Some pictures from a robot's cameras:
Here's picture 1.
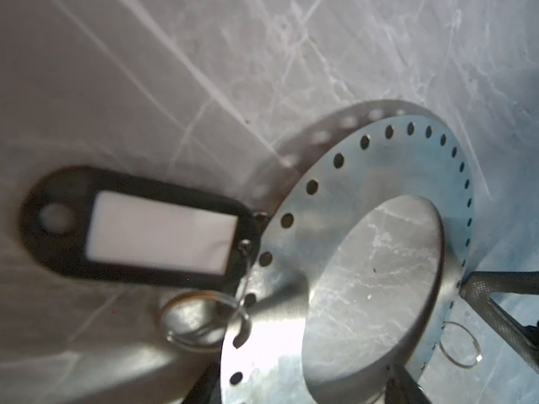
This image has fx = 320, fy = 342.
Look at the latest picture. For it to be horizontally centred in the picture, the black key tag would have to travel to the right.
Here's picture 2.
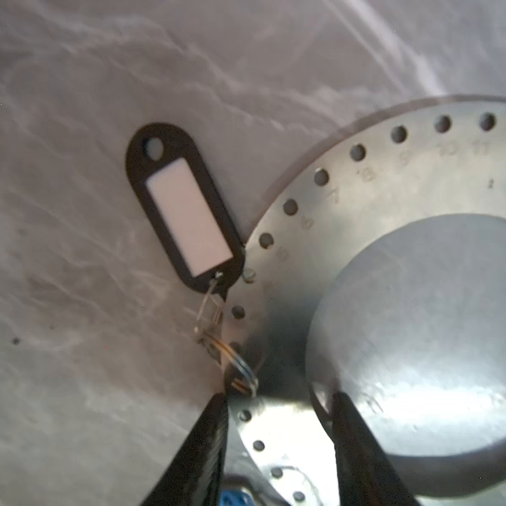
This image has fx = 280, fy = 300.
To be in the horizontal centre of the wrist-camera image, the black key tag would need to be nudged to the right.
